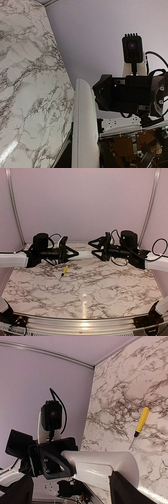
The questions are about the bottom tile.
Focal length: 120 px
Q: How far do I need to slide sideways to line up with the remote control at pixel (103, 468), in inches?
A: Right: 1.3 inches
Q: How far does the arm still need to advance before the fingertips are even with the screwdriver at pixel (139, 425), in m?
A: 0.223 metres
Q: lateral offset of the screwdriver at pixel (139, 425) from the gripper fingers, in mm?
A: Right: 215 millimetres
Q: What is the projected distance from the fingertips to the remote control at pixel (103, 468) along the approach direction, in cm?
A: 1.5 centimetres
